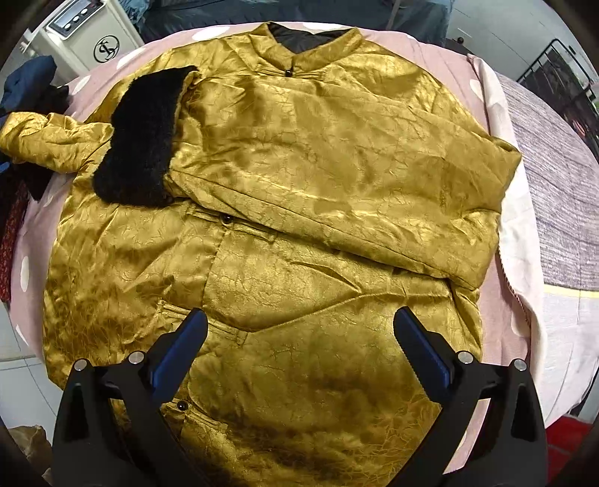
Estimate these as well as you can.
In this image, is point column 411, row 347 over 22 cm away from the camera? (Y/N) -> N.
In this image, is point column 395, row 175 over 8.7 cm away from the camera? (Y/N) -> Y.
In this image, is point column 369, row 197 over 11 cm away from the camera? (Y/N) -> Y.
In this image, is point column 429, row 375 over 3 cm away from the camera? (Y/N) -> Y.
In this image, is point column 334, row 141 over 29 cm away from the camera? (Y/N) -> N.
In this image, is point column 165, row 369 over 4 cm away from the camera? (Y/N) -> Y.
Need depth of point column 364, row 198 from the camera. Reply in plain English. -> Point column 364, row 198 has a depth from the camera of 19.1 cm.
